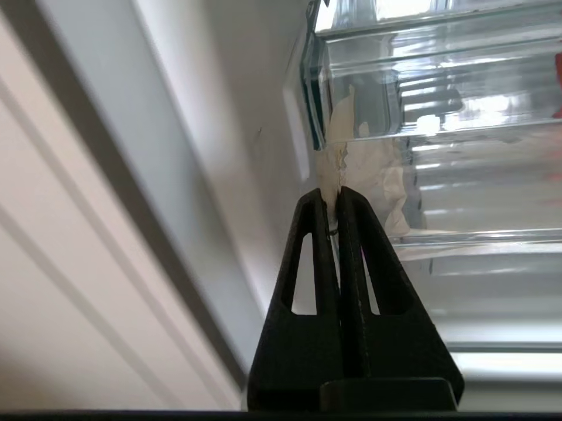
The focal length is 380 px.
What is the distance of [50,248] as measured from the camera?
0.743 feet

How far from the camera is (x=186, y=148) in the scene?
0.688 ft

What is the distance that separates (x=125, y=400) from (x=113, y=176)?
0.270 metres

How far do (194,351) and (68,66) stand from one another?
0.667ft

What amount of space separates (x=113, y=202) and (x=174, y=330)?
114 millimetres

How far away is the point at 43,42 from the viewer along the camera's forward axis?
5.94 inches

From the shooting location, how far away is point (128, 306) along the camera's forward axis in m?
0.255

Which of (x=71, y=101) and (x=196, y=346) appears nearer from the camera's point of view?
(x=71, y=101)

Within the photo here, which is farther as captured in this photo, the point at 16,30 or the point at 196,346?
the point at 196,346

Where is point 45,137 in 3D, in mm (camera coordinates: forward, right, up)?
(172, -102, 32)

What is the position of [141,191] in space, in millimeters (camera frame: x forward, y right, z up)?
(205, -73, 10)

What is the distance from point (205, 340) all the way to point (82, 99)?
177 millimetres

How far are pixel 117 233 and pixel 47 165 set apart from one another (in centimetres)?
4.6

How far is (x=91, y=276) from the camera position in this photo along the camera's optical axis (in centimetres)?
23.9

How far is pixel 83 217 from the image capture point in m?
0.204

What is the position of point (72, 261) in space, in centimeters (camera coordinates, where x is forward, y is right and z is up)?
(23.2, -12.3, -3.0)

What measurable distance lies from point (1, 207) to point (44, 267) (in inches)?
1.92

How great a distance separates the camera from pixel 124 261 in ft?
0.736

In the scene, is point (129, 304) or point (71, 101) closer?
point (71, 101)

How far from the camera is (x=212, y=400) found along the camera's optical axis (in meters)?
0.330

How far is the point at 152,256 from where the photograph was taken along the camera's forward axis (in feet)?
0.720
